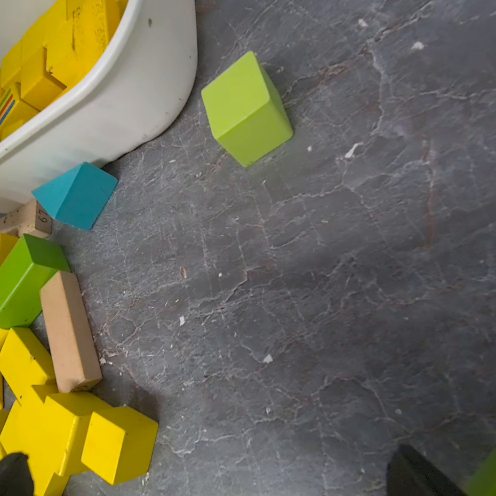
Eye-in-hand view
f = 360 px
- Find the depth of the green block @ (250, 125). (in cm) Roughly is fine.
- 16 centimetres.
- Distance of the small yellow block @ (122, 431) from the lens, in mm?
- 175 millimetres.
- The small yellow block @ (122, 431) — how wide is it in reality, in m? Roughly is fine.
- 0.03 metres.
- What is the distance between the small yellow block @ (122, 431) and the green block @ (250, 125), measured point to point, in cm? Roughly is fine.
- 15 centimetres.
